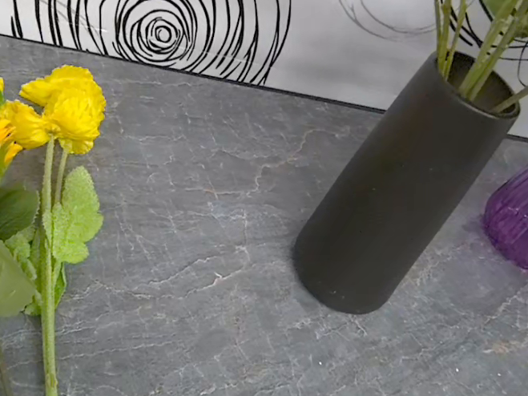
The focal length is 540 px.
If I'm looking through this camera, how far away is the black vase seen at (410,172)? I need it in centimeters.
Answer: 37.1
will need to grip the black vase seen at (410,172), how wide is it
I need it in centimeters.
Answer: 7.9
